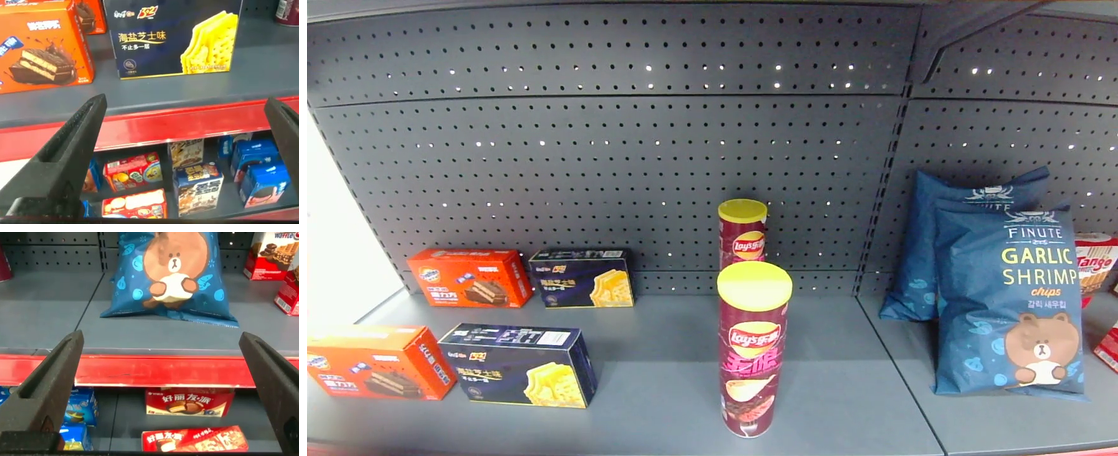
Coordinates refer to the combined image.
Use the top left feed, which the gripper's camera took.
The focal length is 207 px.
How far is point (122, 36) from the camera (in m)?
0.251
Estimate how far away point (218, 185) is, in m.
0.464
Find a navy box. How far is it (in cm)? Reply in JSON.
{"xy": [172, 34], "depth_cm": 25.6}
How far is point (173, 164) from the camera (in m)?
0.571
